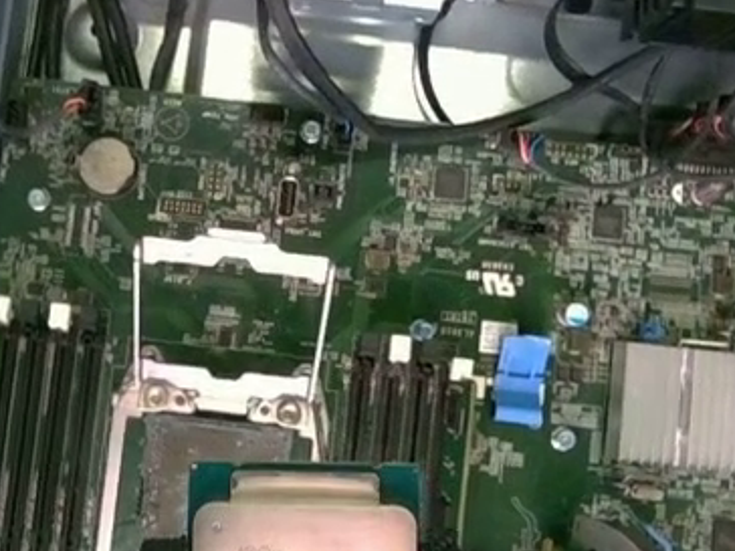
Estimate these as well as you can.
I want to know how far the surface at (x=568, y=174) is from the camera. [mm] roughly 300 mm
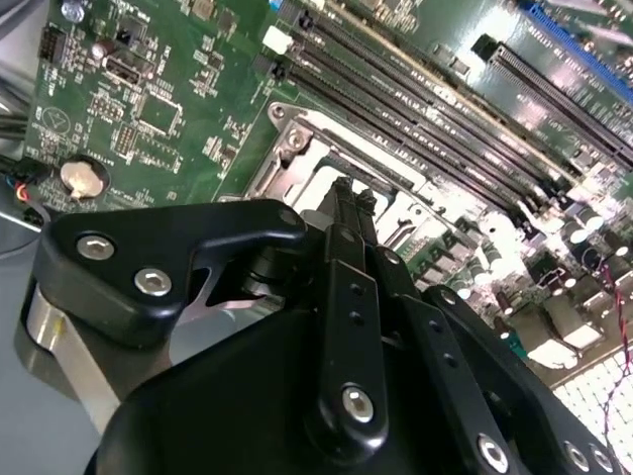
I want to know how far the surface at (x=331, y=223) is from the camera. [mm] roughly 120 mm
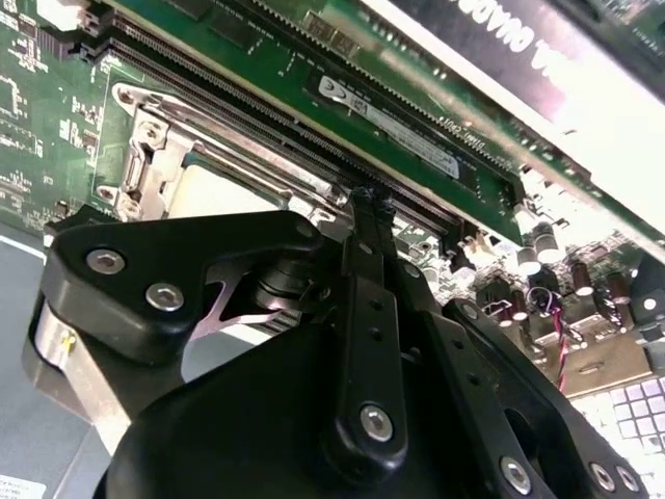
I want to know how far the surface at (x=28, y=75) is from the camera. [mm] roughly 141 mm
